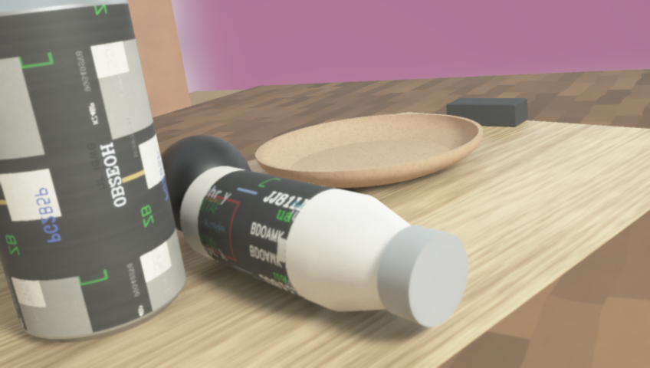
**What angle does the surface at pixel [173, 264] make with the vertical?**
Around 0°

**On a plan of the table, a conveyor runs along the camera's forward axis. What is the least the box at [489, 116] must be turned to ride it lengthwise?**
Around 49°

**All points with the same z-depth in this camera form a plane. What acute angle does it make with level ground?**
Around 73°

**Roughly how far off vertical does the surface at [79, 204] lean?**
Around 0°

